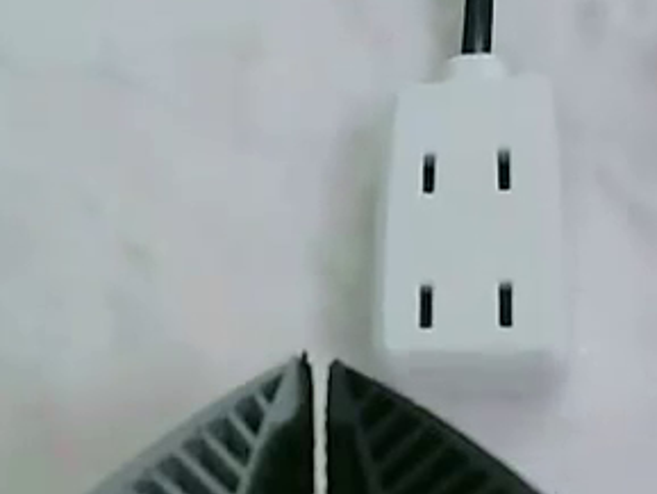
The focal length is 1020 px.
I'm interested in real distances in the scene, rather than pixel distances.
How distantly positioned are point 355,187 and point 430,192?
0.088 ft

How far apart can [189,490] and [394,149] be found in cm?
7.6

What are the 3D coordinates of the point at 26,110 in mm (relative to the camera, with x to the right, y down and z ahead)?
(-61, -28, 209)

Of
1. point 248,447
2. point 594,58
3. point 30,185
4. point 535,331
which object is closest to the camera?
point 248,447

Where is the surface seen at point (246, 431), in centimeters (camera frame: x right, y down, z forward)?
(-0.9, 2.0, 11.2)

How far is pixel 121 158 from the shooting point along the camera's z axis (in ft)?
0.654

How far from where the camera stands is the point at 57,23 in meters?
0.214

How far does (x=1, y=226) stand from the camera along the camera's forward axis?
7.93 inches

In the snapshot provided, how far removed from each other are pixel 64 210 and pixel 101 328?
26 millimetres

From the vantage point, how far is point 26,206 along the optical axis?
7.94 inches

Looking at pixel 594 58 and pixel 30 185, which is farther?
pixel 30 185

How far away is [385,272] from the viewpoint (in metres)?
0.157

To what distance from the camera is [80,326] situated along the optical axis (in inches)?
7.50

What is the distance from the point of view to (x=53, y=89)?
0.685ft

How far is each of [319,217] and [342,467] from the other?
2.97 inches

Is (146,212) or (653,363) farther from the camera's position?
(146,212)

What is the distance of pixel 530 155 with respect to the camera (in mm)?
158

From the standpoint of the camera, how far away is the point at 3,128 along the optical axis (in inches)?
8.22

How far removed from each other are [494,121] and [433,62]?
3.1 cm

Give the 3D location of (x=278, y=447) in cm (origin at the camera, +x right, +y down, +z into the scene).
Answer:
(-0.5, 2.2, 11.2)

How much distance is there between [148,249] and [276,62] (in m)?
0.043

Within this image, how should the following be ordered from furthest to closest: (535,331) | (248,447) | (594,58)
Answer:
(594,58)
(535,331)
(248,447)

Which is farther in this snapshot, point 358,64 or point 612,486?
point 358,64
